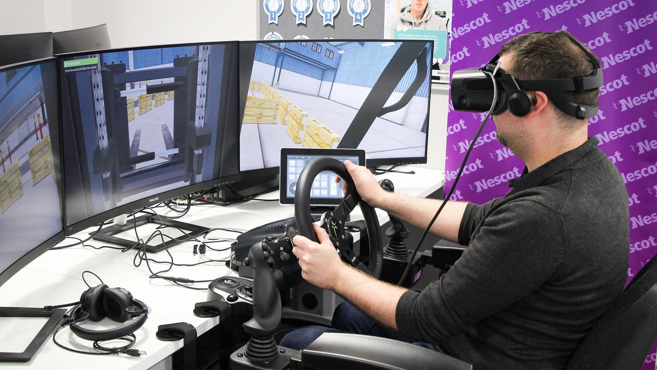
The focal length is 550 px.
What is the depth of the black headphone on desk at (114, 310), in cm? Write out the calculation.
Endpoints: (70, 313), (148, 313)
Real span ≈ 15.6 cm
Span in pixels = 148 − 70 = 78 px
Distance from the camera = focal length × real span / span in pixels = 550 × 15.6 / 78 = 110.0 cm
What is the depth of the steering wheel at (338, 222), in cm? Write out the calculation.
Endpoints: (314, 159), (378, 277)
Real span ≈ 30.0 cm
Span in pixels = √((378 − 314)² + (277 − 159)²) = 134 px
Distance from the camera = focal length × real span / span in pixels = 550 × 30.0 / 134 = 123.1 cm
